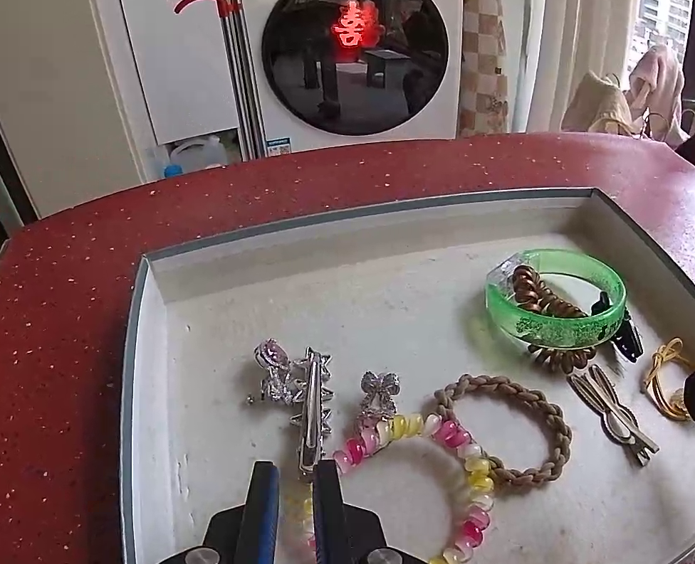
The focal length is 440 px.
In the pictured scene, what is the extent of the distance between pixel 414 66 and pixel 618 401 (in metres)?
1.149

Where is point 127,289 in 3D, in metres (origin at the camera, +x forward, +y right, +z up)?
(0.251, -0.137, -0.001)

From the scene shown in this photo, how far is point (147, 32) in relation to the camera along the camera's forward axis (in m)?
0.882

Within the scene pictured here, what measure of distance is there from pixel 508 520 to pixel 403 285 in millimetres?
133

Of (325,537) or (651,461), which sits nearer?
(325,537)

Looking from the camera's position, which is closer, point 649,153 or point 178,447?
point 178,447

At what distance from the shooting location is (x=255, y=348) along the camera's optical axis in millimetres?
187

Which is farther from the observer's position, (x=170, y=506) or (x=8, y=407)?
(x=8, y=407)

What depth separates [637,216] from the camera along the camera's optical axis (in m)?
0.315

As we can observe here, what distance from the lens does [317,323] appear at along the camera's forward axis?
0.217m

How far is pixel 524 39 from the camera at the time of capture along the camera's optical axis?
123.7 cm

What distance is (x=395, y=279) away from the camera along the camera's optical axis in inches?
9.48

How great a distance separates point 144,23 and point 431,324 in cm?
106.8

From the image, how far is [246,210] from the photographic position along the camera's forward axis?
309 mm

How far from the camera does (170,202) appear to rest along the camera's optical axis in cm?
32.6

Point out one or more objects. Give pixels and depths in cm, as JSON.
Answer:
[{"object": "grey tray", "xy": [151, 416], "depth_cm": 16.5}]

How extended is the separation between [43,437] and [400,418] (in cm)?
17.3

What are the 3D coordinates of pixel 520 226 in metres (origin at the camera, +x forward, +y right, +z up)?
(0.269, 0.112, 0.039)
